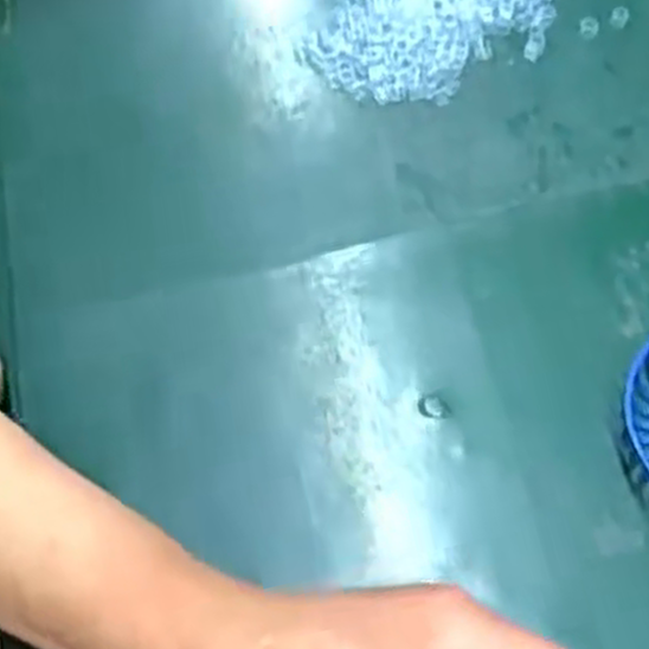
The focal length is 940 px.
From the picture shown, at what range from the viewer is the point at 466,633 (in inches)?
10.98

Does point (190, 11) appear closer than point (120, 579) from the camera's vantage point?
No

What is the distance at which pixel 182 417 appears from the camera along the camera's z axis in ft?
1.391

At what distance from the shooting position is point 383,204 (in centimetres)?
46.0

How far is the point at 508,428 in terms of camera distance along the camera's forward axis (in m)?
0.409

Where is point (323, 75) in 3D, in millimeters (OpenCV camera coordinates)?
(0, -133, 496)

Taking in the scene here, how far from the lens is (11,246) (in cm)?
46.7

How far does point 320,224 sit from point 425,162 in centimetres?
6.3

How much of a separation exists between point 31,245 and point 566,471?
27.6 cm

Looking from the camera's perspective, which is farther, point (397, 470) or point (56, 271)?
point (56, 271)

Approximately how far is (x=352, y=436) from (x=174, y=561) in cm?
12.7

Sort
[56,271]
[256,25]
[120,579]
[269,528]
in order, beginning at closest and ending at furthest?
[120,579] → [269,528] → [56,271] → [256,25]

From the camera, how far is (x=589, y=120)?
0.473 m

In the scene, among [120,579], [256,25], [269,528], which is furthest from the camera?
[256,25]

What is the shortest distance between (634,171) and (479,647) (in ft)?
0.887

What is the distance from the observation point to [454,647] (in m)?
0.276

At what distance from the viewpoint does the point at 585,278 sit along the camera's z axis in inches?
17.03

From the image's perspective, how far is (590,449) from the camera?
1.326 feet

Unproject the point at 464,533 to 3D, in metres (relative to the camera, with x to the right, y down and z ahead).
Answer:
(0.059, 0.086, 0.393)

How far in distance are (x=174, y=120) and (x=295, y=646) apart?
309 mm

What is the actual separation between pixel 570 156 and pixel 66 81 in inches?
10.83

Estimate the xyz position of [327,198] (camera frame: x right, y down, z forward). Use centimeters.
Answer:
(0.2, -6.3, 46.6)

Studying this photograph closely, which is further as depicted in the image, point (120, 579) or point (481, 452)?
point (481, 452)
